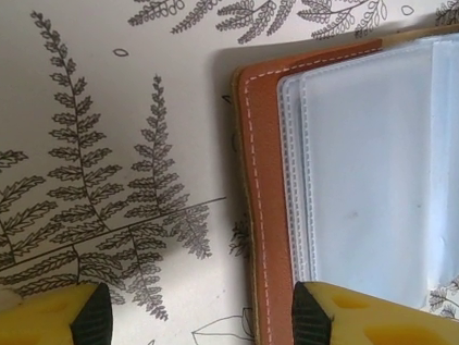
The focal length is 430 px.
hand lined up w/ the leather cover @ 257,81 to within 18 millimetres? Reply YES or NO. NO.
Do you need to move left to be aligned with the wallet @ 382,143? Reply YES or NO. NO.
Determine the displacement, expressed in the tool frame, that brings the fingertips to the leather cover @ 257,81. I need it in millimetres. Move 13 millimetres to the right, 42 millimetres up and 29 millimetres forward.
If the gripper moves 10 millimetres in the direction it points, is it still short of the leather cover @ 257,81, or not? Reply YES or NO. YES.
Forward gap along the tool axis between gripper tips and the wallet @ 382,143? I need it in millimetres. The wallet @ 382,143 is 45 millimetres ahead.
